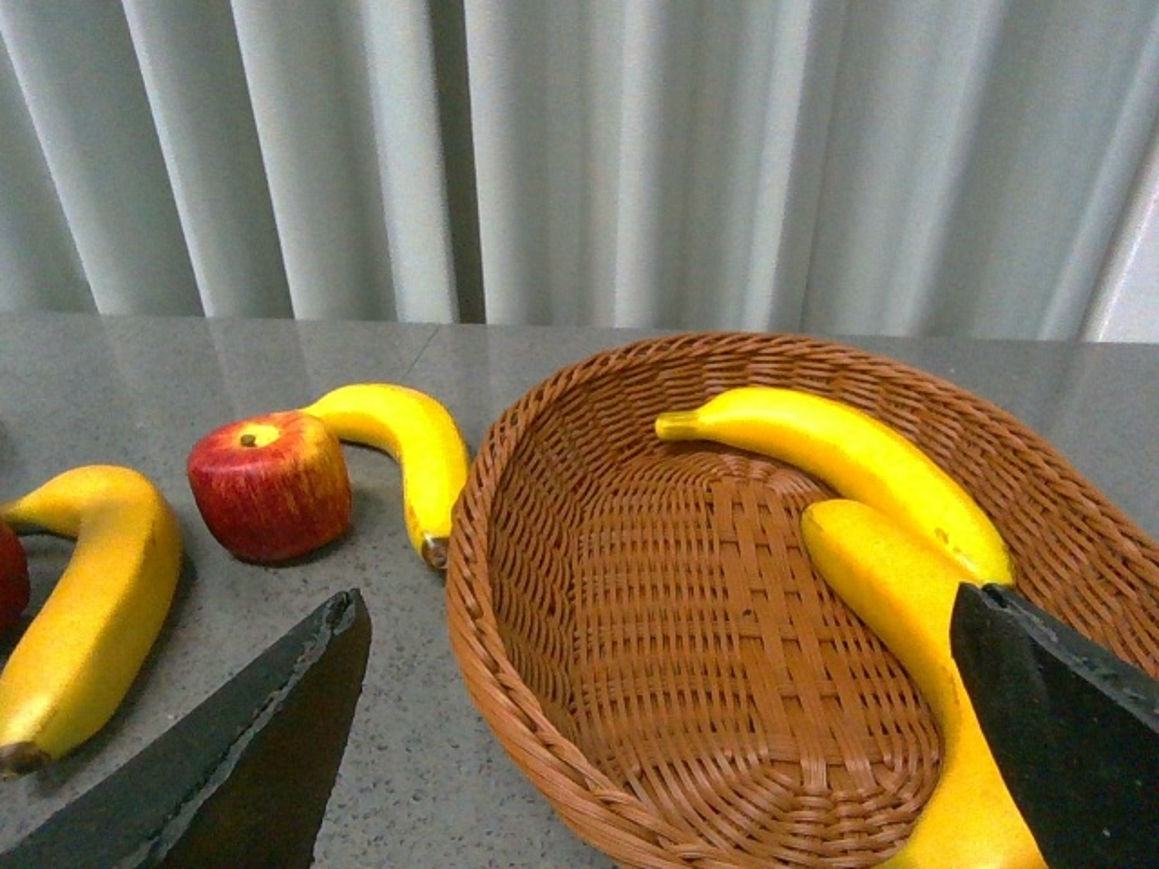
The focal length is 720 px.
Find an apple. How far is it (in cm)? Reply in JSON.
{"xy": [267, 475], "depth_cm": 32.7}
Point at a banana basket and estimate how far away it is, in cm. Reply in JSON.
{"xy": [661, 661], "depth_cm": 28.6}
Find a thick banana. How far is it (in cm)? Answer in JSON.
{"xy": [823, 435], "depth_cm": 37.4}
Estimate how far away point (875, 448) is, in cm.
35.3
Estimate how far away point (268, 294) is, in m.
0.669
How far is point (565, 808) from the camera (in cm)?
17.8
